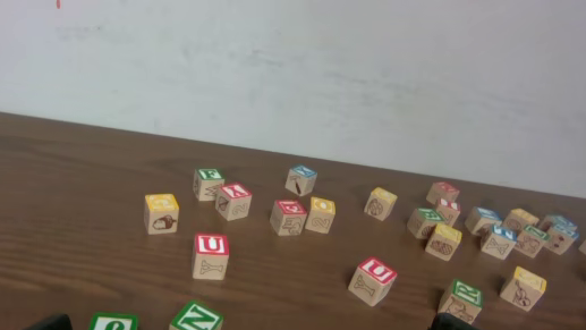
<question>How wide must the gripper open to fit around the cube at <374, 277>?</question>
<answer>1.4 inches</answer>
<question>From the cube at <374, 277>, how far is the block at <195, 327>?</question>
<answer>7.1 inches</answer>
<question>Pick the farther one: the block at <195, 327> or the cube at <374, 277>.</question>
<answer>the cube</answer>
